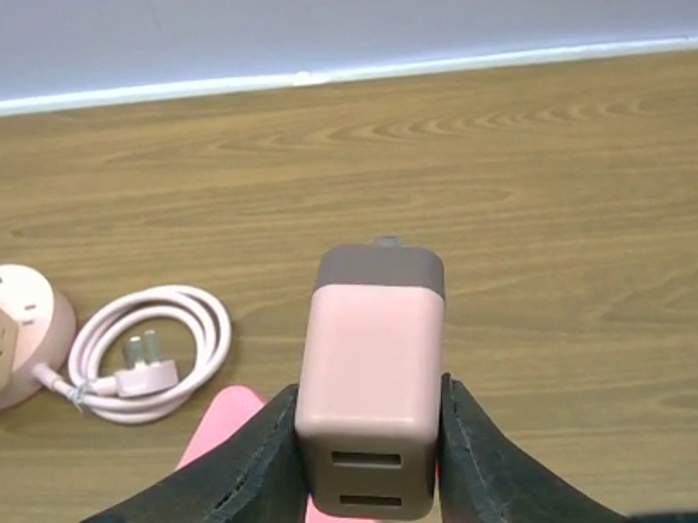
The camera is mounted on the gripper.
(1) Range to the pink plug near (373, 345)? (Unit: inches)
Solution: 4.9 inches
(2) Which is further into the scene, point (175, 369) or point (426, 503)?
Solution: point (175, 369)
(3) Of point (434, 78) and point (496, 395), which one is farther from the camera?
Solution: point (434, 78)
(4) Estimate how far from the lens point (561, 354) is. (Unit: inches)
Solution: 15.7 inches
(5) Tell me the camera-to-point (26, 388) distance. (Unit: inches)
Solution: 17.7 inches
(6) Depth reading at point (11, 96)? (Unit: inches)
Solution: 26.0 inches
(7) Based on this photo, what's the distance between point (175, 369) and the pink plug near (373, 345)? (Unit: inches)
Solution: 13.0 inches
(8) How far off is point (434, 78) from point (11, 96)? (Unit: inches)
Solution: 15.5 inches
